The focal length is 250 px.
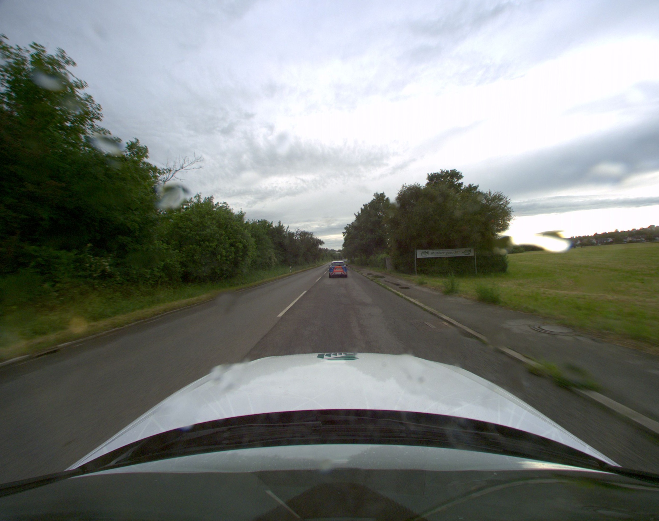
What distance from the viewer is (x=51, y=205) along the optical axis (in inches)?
392

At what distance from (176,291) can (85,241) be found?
517cm

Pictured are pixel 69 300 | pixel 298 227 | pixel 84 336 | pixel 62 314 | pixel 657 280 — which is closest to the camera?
pixel 84 336

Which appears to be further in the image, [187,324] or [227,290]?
[227,290]

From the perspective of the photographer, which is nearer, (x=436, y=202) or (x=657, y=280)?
(x=657, y=280)

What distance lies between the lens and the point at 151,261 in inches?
482

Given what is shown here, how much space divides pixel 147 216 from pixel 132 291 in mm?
4903

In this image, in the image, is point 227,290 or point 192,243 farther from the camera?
point 192,243

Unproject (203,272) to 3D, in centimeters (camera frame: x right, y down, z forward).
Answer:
(-890, 92, 1673)

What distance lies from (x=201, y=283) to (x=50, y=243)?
8.35 m

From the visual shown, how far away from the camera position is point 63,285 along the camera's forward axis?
8761 mm

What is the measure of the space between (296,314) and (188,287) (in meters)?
12.9

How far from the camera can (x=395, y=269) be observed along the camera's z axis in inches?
1056

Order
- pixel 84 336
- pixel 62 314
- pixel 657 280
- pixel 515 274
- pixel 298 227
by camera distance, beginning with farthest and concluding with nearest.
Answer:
pixel 298 227, pixel 515 274, pixel 657 280, pixel 62 314, pixel 84 336

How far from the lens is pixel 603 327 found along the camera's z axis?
176 inches

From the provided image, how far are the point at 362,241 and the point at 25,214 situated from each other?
137ft

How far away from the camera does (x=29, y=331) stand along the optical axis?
6285mm

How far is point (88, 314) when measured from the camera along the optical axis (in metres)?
8.29

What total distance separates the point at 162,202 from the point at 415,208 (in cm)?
1685

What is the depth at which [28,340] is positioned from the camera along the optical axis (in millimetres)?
6168

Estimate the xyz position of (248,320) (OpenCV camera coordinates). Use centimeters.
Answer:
(-242, 171, 695)

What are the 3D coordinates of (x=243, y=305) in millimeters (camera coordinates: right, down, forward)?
(-3622, 1812, 9816)

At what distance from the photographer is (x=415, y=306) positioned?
819 cm
